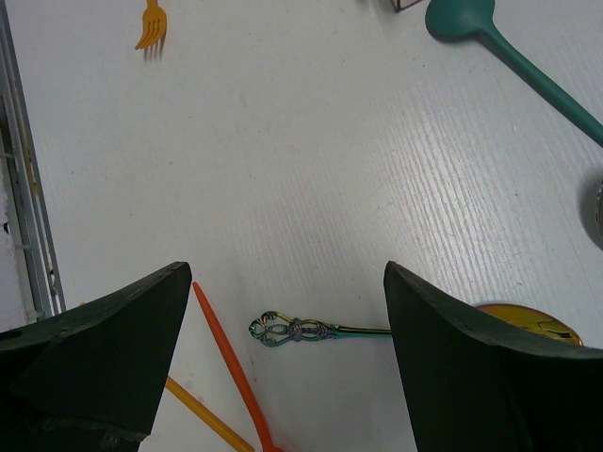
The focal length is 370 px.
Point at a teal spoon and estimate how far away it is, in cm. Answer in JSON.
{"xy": [450, 19], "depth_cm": 24.9}
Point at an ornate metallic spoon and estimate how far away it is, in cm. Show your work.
Pixel: (273, 334)
Endpoints: (249, 329), (376, 329)
Size in pixels = 376 - 249 = 127 px
Actual size: about 9.2 cm
Depth = focal length * actual size / size in pixels = 370 * 9.2 / 127 = 26.8 cm
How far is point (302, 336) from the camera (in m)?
0.264
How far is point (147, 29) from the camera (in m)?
0.320
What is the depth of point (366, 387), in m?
0.251
